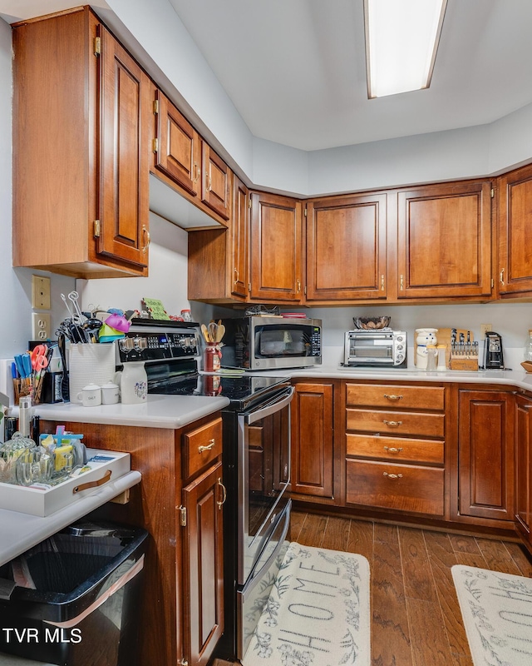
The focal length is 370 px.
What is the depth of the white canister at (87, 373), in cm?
126.6
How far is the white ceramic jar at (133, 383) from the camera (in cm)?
124.5
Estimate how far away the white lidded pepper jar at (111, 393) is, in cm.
124.2
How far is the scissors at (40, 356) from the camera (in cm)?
123.7
